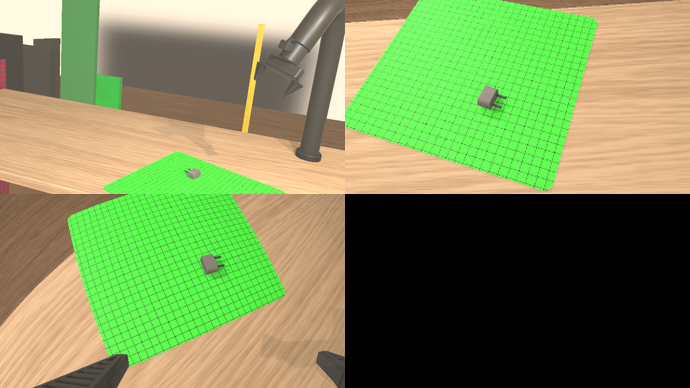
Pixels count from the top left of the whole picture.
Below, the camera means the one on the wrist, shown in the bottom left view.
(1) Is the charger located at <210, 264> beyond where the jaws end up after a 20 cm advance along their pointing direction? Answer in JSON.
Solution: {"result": true}
